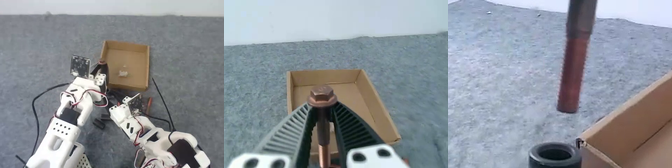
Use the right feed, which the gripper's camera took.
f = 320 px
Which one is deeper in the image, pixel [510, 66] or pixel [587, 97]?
pixel [510, 66]
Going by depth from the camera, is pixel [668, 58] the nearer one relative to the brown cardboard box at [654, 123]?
no
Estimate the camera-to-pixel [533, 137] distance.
about 0.260 metres
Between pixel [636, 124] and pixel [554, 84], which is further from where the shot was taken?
pixel [554, 84]
